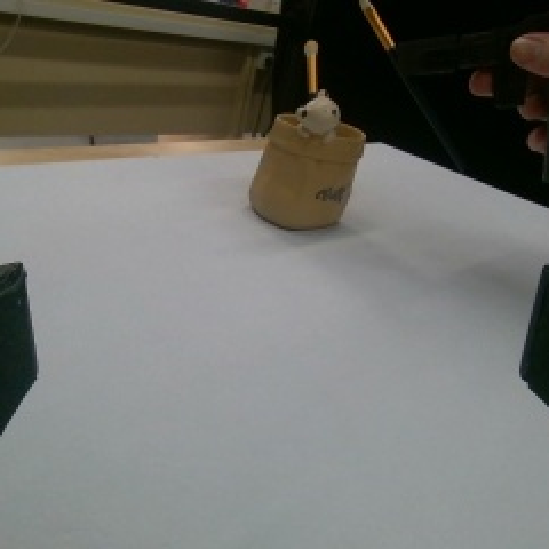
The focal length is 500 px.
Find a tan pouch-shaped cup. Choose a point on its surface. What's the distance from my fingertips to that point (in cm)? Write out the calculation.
Where the fingertips would meet: pixel (270, 283), depth: about 11.2 cm
Tan pouch-shaped cup: pixel (309, 165), depth: about 37.6 cm
Ahead = object depth - fingertip depth = 37.6 - 11.2 = 26.4 cm
Right of the fingertips: about 5.3 cm
Down from the fingertips: about -8.5 cm
Total distance = sqrt(ahead^2 + right^2 + down^2) = sqrt(26.4^2 + 5.3^2 + (-8.5)^2) = 28.2 cm
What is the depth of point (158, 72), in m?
1.718
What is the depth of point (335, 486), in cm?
19.5
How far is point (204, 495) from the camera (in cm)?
18.2
